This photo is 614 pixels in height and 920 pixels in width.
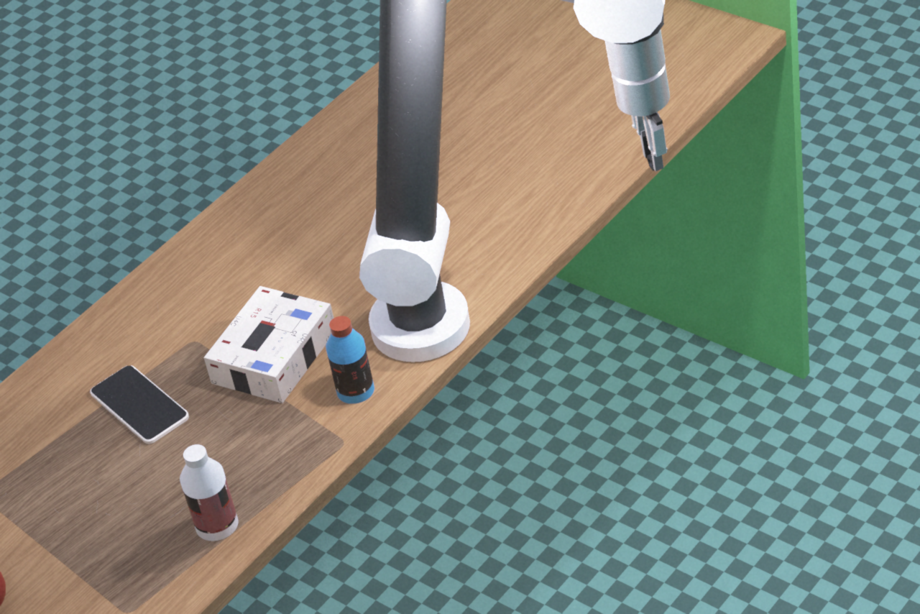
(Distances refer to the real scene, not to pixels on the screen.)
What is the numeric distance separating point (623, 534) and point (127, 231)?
4.639 feet

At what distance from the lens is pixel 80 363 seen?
10.536ft

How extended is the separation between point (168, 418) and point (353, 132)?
0.67m

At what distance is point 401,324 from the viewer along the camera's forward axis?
311.4 cm

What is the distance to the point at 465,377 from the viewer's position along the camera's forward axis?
4235 millimetres

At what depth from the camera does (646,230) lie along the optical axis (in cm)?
413.3

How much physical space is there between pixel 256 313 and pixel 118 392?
228 mm

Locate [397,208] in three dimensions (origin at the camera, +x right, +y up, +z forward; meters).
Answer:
(-0.084, 0.133, 2.958)

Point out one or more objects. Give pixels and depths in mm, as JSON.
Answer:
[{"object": "bottle", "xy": [208, 495], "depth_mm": 2858}]

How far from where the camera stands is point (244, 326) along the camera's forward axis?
3.14 metres

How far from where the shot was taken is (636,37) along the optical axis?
2666mm

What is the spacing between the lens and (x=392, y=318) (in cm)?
312.5

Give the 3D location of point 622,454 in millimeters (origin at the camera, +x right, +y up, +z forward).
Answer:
(300, -272, 4029)

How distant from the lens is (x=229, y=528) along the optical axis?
9.560 feet

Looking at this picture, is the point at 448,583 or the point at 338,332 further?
the point at 448,583

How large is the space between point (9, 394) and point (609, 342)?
1.43 meters

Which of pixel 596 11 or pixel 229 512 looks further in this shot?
pixel 229 512

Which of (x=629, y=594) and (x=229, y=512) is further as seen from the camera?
(x=629, y=594)
